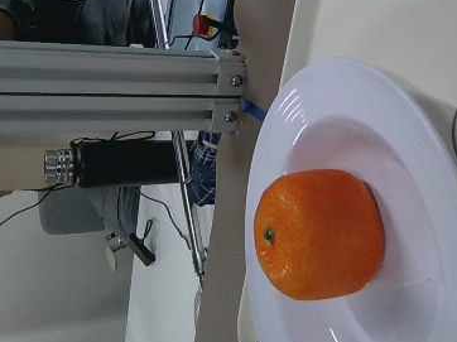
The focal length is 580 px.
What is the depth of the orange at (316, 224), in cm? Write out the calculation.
Real span ~ 6.6 cm
Edge pixels: (310, 170), (326, 298)
Span in pixels = sqrt((326 - 310)**2 + (298 - 170)**2) = 129 px
Depth = focal length * real span / span in pixels = 580 * 6.6 / 129 = 29.7 cm
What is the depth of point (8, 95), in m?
0.410
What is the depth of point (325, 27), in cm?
37.2
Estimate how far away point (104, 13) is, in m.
1.389
